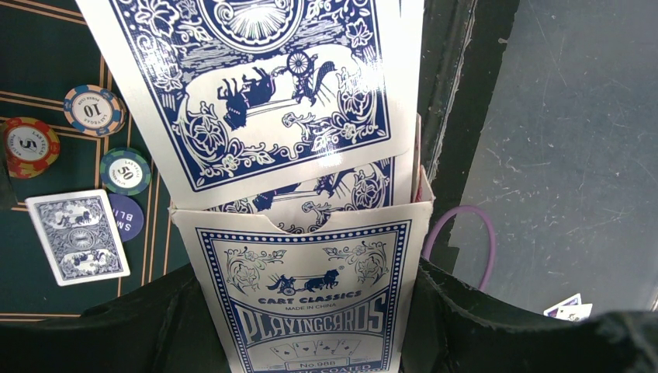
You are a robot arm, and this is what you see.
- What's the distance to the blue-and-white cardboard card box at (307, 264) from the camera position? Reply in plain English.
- The camera depth at the blue-and-white cardboard card box at (307, 264) is 8.8 cm.
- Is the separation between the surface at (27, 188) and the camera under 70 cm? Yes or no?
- yes
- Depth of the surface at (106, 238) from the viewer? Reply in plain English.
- Looking through the camera, the surface at (106, 238) is about 30.5 cm away.
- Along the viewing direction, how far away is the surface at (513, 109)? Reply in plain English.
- The surface at (513, 109) lies at roughly 37.6 cm from the camera.
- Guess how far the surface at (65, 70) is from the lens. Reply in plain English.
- Measured from the camera, the surface at (65, 70) is 26.9 cm away.
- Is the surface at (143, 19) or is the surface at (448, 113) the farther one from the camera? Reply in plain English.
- Ranking the surface at (143, 19) and the surface at (448, 113) by depth, the farther comes out as the surface at (448, 113).
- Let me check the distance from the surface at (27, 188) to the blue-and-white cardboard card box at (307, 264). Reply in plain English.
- The distance from the surface at (27, 188) to the blue-and-white cardboard card box at (307, 264) is 32.3 cm.
